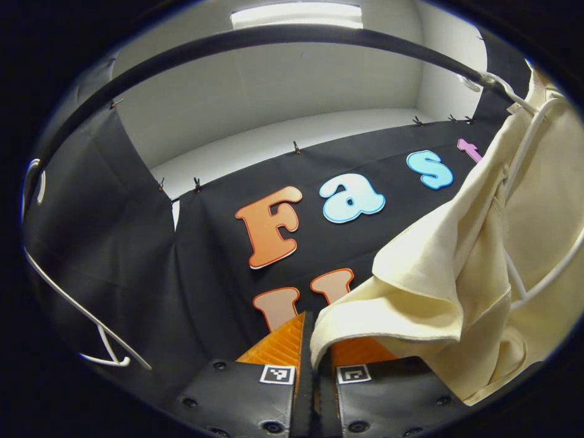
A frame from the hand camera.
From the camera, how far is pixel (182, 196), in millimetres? 936 millimetres
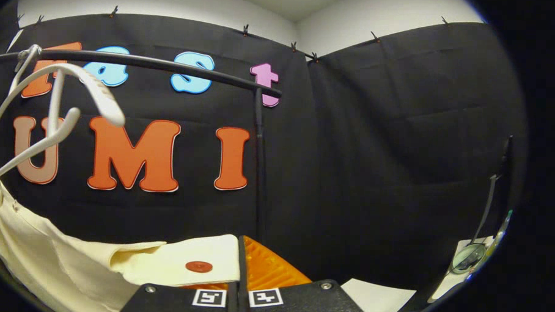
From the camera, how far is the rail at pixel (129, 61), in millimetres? 175 millimetres
